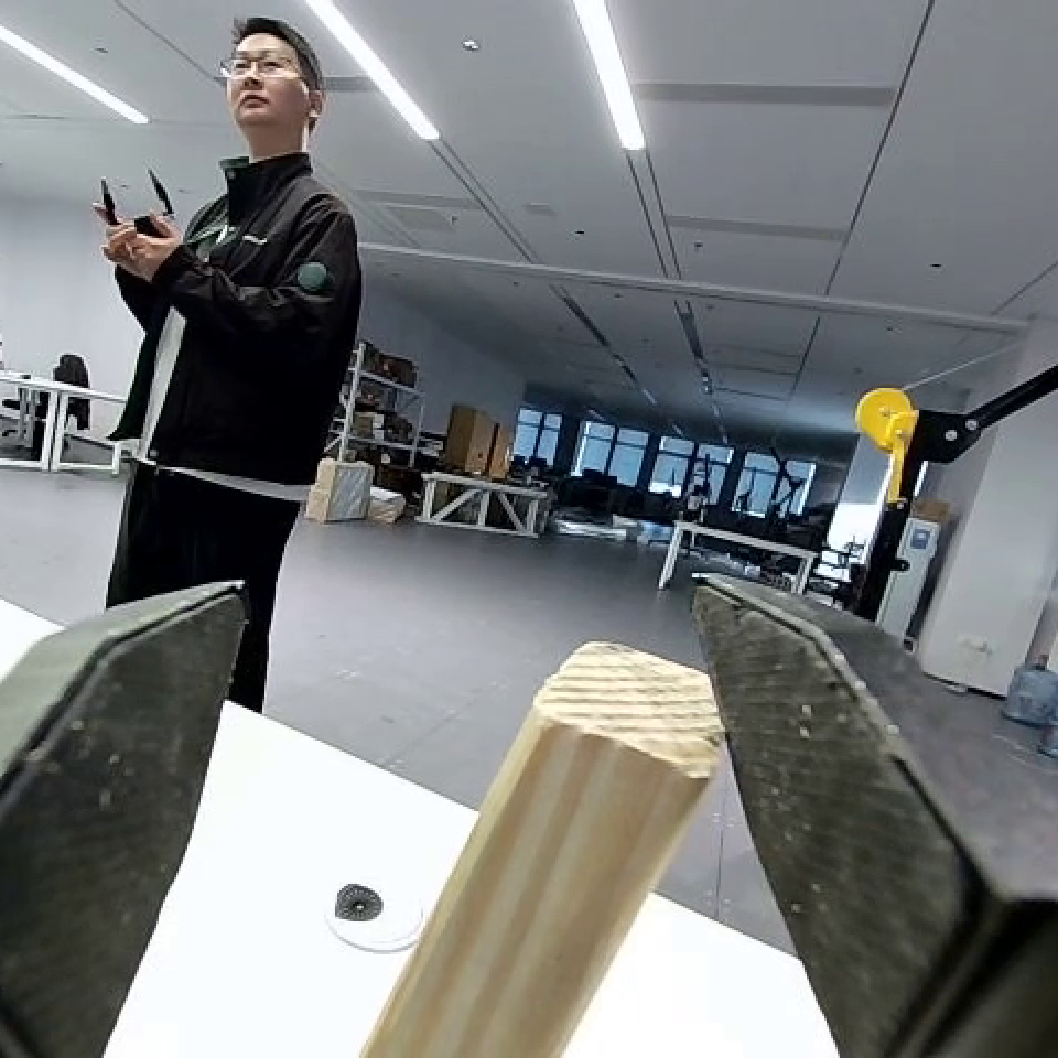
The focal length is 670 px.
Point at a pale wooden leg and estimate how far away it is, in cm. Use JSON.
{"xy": [613, 759], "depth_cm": 8.8}
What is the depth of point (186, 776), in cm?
8.2
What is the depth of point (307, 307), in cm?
107.5
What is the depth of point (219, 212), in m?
1.193
